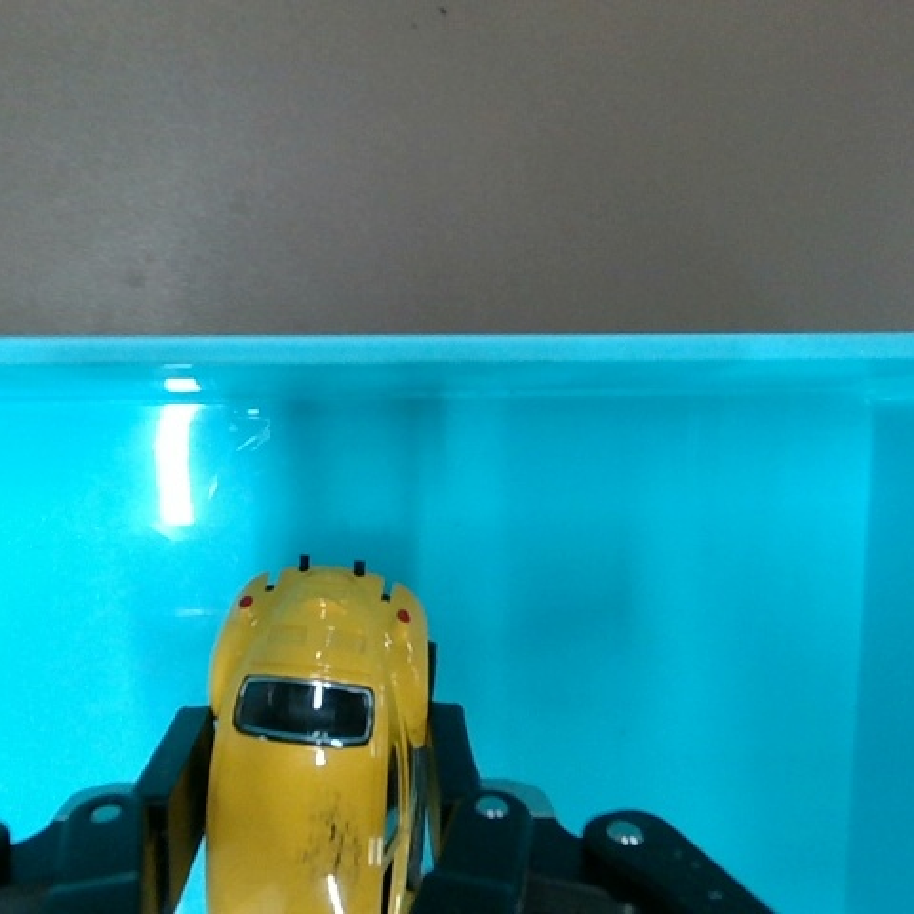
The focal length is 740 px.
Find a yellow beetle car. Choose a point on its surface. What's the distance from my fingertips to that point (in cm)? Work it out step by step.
Where the fingertips would meet: at (317, 744), depth ≈ 16.4 cm
Yellow beetle car: at (322, 655), depth ≈ 14.5 cm
Ahead = object depth - fingertip depth = 14.5 - 16.4 = -1.9 cm
Right of the fingertips ≈ 0.2 cm
Down from the fingertips ≈ -2.5 cm
Total distance = sqrt(ahead^2 + right^2 + down^2) = sqrt((-1.9)^2 + 0.2^2 + (-2.5)^2) = 3.1 cm
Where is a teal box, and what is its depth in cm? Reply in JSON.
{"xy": [682, 551], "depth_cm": 21.5}
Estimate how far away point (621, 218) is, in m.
0.207
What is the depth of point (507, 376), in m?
0.168
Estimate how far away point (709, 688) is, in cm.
22.2
